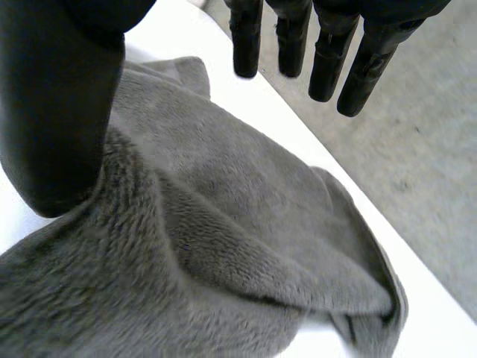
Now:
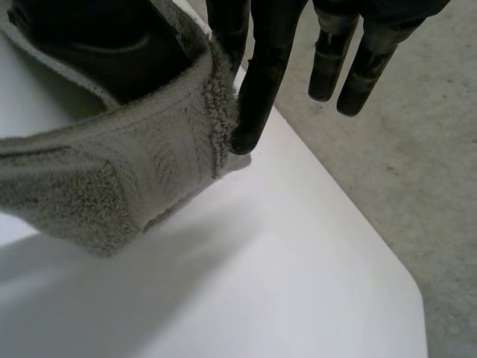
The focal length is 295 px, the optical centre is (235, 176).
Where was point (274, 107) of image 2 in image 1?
[354, 182]
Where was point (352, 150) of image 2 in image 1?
[448, 235]
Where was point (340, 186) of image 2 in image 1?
[433, 274]
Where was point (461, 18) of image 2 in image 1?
out of view
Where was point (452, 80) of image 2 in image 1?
out of view
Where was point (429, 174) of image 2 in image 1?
out of view
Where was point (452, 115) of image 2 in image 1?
out of view
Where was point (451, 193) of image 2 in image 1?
out of view
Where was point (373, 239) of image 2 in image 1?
out of view
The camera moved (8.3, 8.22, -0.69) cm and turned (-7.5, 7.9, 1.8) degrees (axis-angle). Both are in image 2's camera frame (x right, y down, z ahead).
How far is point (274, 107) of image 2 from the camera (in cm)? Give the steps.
In image 1: (354, 182)
Lens distortion: small
With the camera's turn undone = (354, 182) rotated by (7.5, -7.9, -1.8) degrees = (309, 141)
Parallax in x = 309 − 274 = 35 px
Pixels from centre = 309 − 235 = 74 px
Depth = (focal length × move right − pixels from centre × move ahead) ÷ parallax = (295 × 8.3 − 74 × (-0.69)) ÷ 35 = (2448.5 − (-51.06)) ÷ 35 = 2499.56 ÷ 35 = 71.4 cm
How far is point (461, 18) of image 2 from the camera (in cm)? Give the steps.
In image 1: out of view, so can't triangulate
Estimated depth ≈ 51.2 cm
